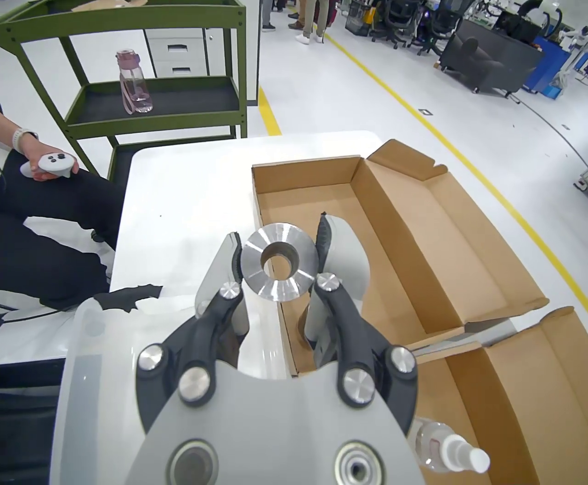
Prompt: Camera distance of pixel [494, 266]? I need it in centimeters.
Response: Depth: 37.5 cm.

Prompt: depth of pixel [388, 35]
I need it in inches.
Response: Its depth is about 122.4 in.

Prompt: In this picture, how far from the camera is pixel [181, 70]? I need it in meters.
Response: It's about 1.414 m away.

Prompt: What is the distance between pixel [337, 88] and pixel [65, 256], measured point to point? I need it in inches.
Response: Straight line: 91.2 in.

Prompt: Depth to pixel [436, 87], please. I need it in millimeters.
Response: About 2288 mm.

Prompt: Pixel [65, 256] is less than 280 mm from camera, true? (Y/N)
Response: N

